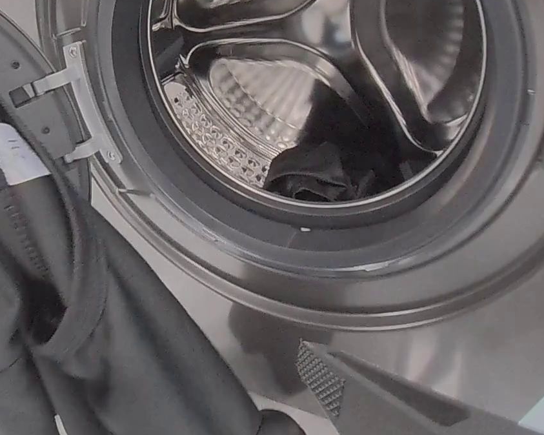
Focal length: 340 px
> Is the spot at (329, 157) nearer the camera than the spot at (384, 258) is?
No.
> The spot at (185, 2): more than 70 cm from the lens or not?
No.
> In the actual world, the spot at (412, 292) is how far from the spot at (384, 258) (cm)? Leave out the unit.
4.9
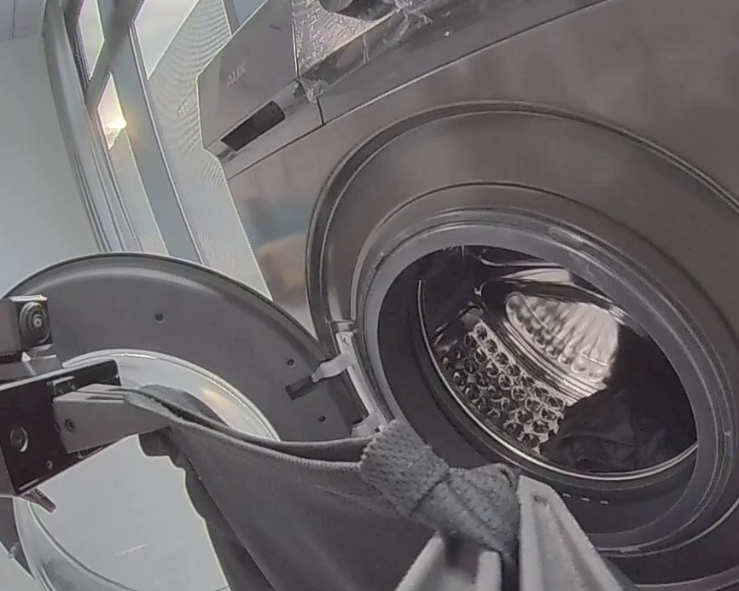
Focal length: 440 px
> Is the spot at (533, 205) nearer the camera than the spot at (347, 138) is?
Yes.
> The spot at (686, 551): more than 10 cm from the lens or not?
Yes.
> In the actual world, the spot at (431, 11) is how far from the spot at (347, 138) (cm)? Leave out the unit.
11.8
